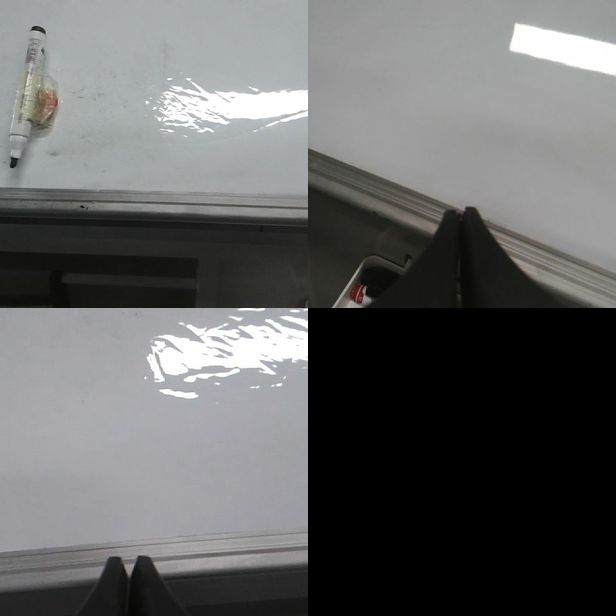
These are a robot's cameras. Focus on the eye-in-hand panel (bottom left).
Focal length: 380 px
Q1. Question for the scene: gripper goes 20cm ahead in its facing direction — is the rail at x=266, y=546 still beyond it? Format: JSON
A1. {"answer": false}

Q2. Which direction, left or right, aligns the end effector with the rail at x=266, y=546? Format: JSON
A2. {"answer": "right"}

